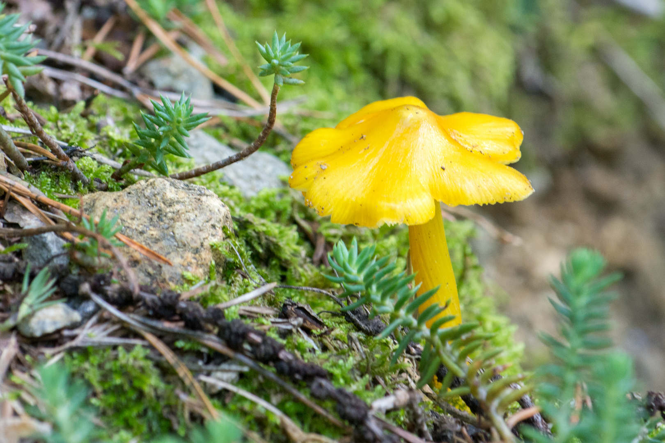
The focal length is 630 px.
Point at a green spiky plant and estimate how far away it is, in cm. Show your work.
Pixel: (283, 76)
Edges: (192, 177), (296, 43)
Size in the image = √((296 - 192)² + (177 - 43)²) = 170 px
Actual size ≈ 3.5 cm
Distance = focal length × actual size / size in the image = 630 × 3.5 / 170 = 13.0 cm
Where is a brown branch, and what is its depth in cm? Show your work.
Pixel: (216, 347)
Edges: (81, 286), (348, 427)
Size in the image = √((348 - 81)² + (427 - 286)²) = 302 px
Actual size ≈ 5.6 cm
Distance = focal length × actual size / size in the image = 630 × 5.6 / 302 = 11.7 cm
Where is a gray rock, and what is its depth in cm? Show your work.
Pixel: (166, 226)
Edges: (83, 197), (220, 240)
Size in the image = √((220 - 83)² + (240 - 197)²) = 144 px
Actual size ≈ 3.1 cm
Distance = focal length × actual size / size in the image = 630 × 3.1 / 144 = 13.6 cm
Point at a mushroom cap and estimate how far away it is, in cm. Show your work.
Pixel: (406, 163)
Edges: (290, 176), (520, 155)
Size in the image = √((520 - 290)² + (176 - 155)²) = 231 px
Actual size ≈ 5.0 cm
Distance = focal length × actual size / size in the image = 630 × 5.0 / 231 = 13.6 cm
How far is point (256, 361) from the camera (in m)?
0.119
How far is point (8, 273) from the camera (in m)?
0.119
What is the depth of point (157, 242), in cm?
13.4
